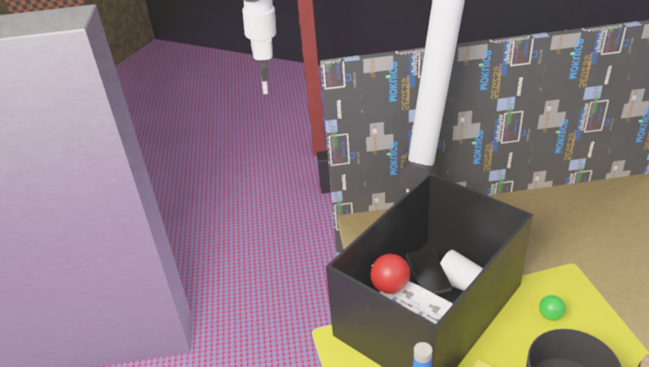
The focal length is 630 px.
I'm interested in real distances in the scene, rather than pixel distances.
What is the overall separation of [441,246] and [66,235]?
1265 millimetres

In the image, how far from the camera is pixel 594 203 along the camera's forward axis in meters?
1.679

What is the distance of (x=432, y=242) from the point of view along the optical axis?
1.591 metres

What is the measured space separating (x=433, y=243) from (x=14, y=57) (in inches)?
48.27

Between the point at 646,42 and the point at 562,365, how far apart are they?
2.608 feet

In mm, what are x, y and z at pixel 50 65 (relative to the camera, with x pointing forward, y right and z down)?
(1730, -754, -326)

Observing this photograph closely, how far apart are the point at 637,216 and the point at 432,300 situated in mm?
682

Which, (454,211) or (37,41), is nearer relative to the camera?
(454,211)

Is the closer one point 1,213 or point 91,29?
point 91,29

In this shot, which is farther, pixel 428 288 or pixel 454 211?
pixel 454 211

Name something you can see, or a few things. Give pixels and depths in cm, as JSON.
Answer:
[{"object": "phone", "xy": [428, 271], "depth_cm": 141.8}, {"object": "ball", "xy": [552, 307], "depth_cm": 135.1}]

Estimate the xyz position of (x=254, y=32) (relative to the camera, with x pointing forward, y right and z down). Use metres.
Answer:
(1.435, -0.160, -0.345)

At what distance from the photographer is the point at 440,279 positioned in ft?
4.575

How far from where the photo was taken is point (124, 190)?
6.610 feet

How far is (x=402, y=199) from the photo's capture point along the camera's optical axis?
4.612 ft

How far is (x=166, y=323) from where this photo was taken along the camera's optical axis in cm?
241.3

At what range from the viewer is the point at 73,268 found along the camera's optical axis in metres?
2.188

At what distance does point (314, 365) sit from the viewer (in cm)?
245.2
